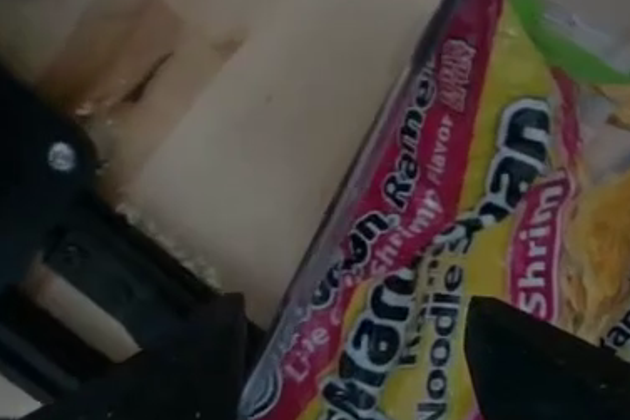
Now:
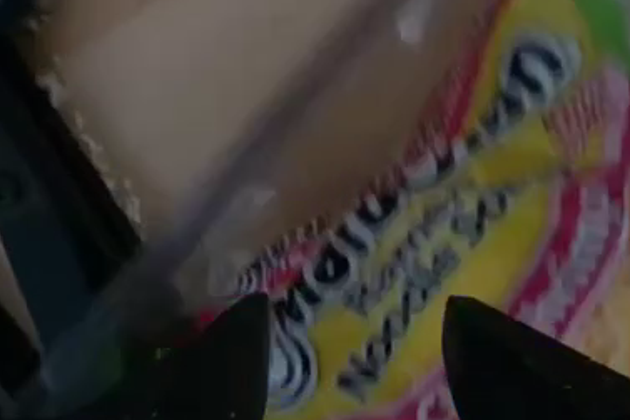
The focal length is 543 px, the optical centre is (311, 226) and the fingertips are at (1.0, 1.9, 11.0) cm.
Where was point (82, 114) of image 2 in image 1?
[153, 221]
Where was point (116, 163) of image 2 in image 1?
[188, 248]
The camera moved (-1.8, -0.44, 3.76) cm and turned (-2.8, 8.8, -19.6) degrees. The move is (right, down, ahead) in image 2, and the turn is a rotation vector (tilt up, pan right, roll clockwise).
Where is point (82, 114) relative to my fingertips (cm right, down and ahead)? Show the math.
In image 1: (153, 221)
Lens distortion: small
Corrected for the turn = (153, 221) rotated by (2.8, -8.8, 19.6) degrees = (75, 123)
Disparity in y = 123 - 114 = 9 px, too small to triangulate
Depth by eye ~ 15.9 cm
Right of the camera = (x - centre x) * depth / focal length = (82 - 311) * 15.9 / 543 = -6.7 cm
Down from the camera = (y - centre y) * depth / focal length = (114 - 226) * 15.9 / 543 = -3.3 cm
Offset = (right, down, depth) - fingertips = (-6.7, -3.3, 15.9) - (1.0, 1.9, 11.0) = (-7.7, -5.2, 4.9) cm
Would closing now pinch that exact spot? no
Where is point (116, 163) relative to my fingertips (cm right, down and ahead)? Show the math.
In image 1: (188, 248)
Lens distortion: small, but the parallax is too slight for a reliable depth
Depth by eye ~ 16.4 cm
Right of the camera = (x - centre x) * depth / focal length = (116 - 311) * 16.4 / 543 = -5.9 cm
Down from the camera = (y - centre y) * depth / focal length = (163 - 226) * 16.4 / 543 = -1.9 cm
Offset = (right, down, depth) - fingertips = (-5.9, -1.9, 16.4) - (1.0, 1.9, 11.0) = (-6.9, -3.8, 5.4) cm
Would closing now pinch that exact spot? no
